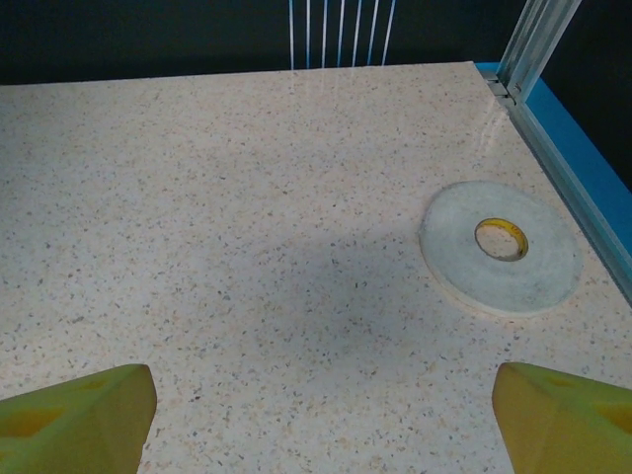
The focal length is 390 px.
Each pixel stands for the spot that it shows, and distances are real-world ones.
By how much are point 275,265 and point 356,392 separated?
0.353 ft

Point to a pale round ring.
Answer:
(548, 267)

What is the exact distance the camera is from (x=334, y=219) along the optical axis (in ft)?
1.040

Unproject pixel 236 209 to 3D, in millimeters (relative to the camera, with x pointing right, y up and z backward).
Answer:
(-67, 26, -320)

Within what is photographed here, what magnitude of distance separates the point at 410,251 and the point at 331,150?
0.126 metres

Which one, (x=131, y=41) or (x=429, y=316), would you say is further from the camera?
(x=131, y=41)

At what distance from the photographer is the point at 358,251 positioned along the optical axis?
0.301 meters

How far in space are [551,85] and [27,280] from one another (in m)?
0.552

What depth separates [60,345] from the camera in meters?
0.252

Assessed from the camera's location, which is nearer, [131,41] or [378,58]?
[131,41]

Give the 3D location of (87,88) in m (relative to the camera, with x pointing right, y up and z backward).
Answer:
(-0.244, 0.162, -0.407)

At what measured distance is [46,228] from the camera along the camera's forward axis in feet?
0.996

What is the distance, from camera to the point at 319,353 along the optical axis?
255 mm

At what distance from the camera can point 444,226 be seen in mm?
305

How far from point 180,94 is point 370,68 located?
214mm

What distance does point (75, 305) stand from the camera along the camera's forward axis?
0.268m

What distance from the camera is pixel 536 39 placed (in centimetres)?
43.1
